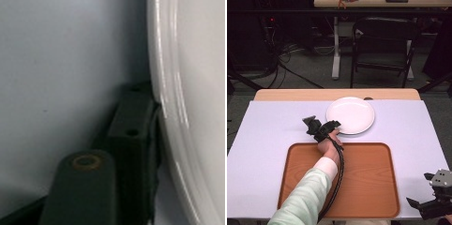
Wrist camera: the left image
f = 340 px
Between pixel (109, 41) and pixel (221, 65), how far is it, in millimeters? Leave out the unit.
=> 64
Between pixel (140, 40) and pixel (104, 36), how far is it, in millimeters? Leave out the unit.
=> 15
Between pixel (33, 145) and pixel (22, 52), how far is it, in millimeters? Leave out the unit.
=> 20
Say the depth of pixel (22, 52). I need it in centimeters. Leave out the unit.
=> 8.0
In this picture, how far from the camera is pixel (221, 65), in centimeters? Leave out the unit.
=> 14.1
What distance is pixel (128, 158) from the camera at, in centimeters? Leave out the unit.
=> 7.3
